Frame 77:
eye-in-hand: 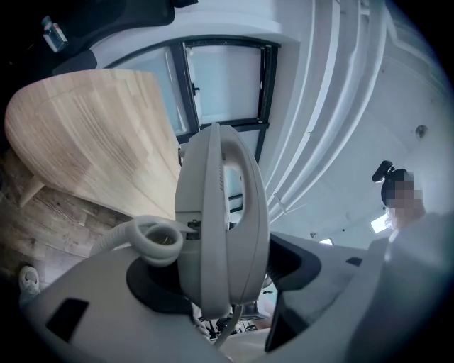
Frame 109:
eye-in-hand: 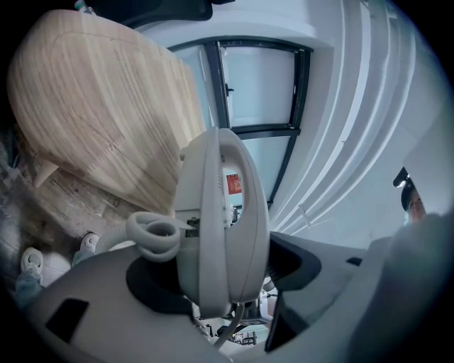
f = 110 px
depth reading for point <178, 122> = 246 mm.
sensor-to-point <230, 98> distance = 875 mm.
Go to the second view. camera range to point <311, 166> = 1171 mm.
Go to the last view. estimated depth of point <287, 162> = 1421 mm.
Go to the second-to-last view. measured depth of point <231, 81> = 807 mm.
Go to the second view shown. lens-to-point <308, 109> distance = 851 mm.
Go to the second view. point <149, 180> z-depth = 136 mm.
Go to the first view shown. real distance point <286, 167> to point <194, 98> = 1392 mm.
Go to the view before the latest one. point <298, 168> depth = 1164 mm.
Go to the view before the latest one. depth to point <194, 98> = 844 mm.
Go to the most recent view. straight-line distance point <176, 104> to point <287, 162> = 1561 mm.
